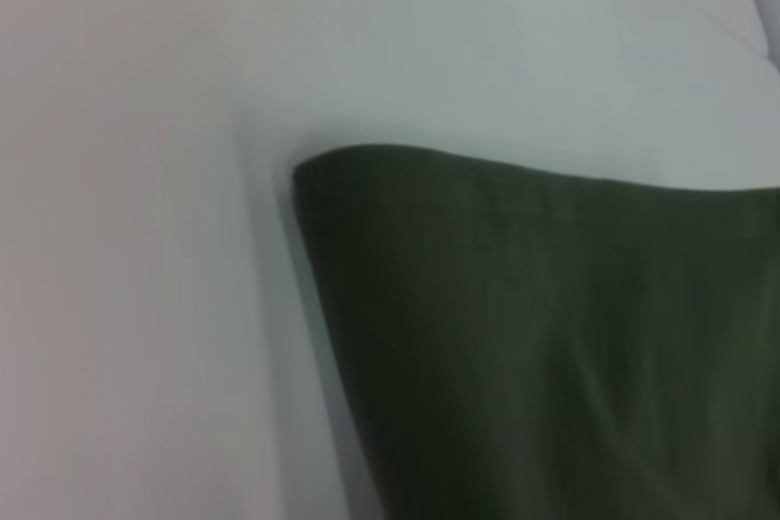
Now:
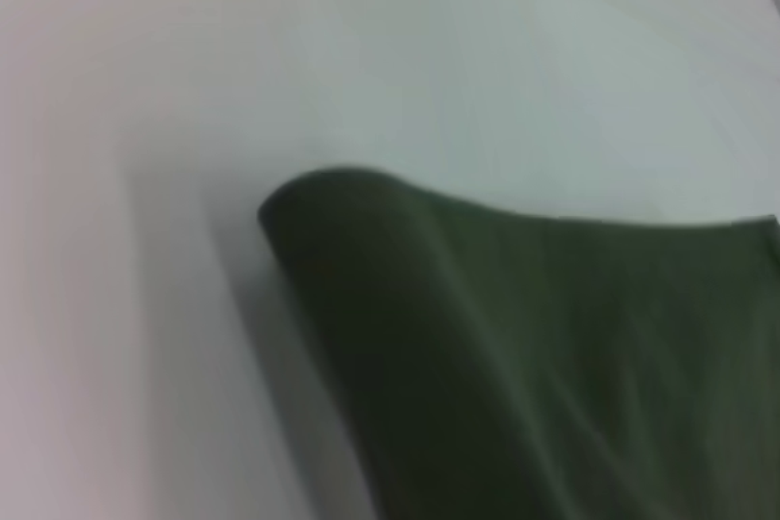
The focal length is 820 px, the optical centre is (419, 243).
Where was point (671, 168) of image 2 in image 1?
[599, 109]
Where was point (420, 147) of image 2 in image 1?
[277, 37]
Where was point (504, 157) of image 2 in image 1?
[394, 67]
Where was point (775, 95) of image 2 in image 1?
[724, 44]
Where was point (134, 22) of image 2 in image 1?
out of view
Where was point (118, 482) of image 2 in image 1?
out of view
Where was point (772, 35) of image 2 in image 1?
out of view
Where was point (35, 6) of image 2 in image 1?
out of view
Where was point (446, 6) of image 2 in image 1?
out of view
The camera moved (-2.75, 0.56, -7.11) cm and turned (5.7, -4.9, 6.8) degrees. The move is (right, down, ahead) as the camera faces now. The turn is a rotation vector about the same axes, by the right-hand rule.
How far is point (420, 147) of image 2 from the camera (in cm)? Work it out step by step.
Match in image 1: (277, 37)
Lens distortion: small
Corrected for the turn = (277, 37) rotated by (-5.7, 4.9, -6.8) degrees = (332, 137)
Disparity in x = 332 - 420 = -88 px
Pixels from centre = 332 - 419 = -87 px
Depth = (focal length · move right - pixels from centre · move ahead) / disparity = (820 · (-2.75) - (-87) · (-7.11)) / (-88) = (-2255 - 618.57) / (-88) = -2873.57 / (-88) = 32.7 cm
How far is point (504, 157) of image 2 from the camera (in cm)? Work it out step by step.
Match in image 1: (394, 67)
Lens distortion: small
Corrected for the turn = (394, 67) rotated by (-5.7, 4.9, -6.8) degrees = (448, 151)
Disparity in x = 448 - 504 = -56 px
Pixels from centre = 448 - 419 = 29 px
Depth = (focal length · move right - pixels from centre · move ahead) / disparity = (820 · (-2.75) - 29 · (-7.11)) / (-56) = (-2255 - (-206.19)) / (-56) = -2048.81 / (-56) = 36.6 cm
